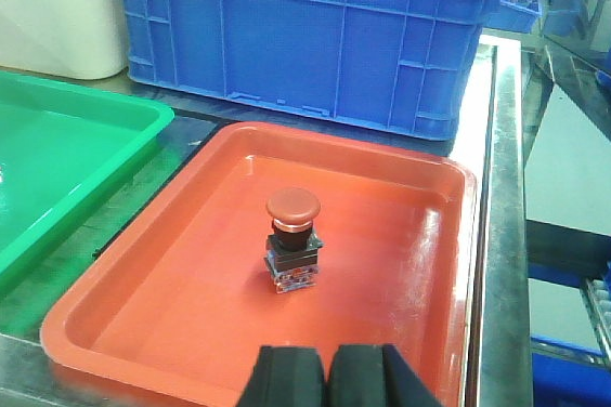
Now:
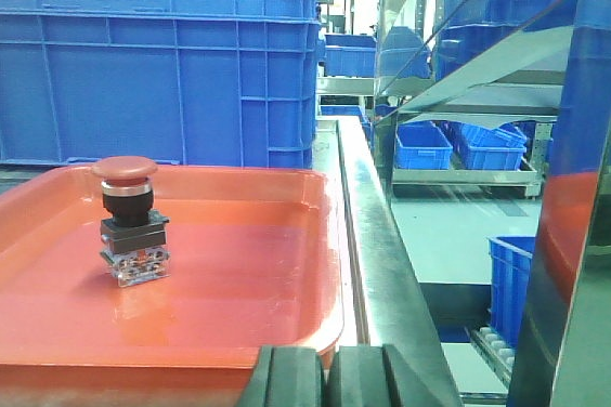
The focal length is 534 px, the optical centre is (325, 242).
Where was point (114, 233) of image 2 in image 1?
[278, 256]
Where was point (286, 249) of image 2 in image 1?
[416, 262]
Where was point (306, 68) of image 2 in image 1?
[472, 40]
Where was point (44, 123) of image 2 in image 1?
[214, 58]
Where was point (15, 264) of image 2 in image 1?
[197, 244]
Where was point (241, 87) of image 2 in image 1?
[402, 51]
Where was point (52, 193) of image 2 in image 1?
[222, 156]
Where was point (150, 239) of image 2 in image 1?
[305, 261]
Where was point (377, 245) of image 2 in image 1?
[501, 289]
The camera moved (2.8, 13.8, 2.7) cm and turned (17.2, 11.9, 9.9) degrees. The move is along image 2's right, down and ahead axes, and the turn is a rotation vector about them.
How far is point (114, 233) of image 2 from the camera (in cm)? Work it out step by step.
In image 1: (278, 256)
Lens distortion: small
Without the rotation = (278, 256) rotated by (-17.2, -11.9, -9.9) degrees = (174, 446)
Parallax in y = 446 - 233 = 213 px
Pixels from centre = 446 - 242 = 204 px
Depth = (focal length * move down - pixels from centre * move ahead) / parallax = (534 * 13.8 - 204 * 2.7) / 213 = (7369.2 - 550.8) / 213 = 6818.4 / 213 = 32.0 cm
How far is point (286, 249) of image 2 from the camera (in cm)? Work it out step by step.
In image 1: (416, 262)
Lens distortion: small
Without the rotation = (416, 262) rotated by (-17.2, -11.9, -9.9) degrees = (322, 420)
Parallax in y = 420 - 249 = 171 px
Pixels from centre = 420 - 242 = 178 px
Depth = (focal length * move down - pixels from centre * move ahead) / parallax = (534 * 13.8 - 178 * 2.7) / 171 = (7369.2 - 480.6) / 171 = 6888.6 / 171 = 40.3 cm
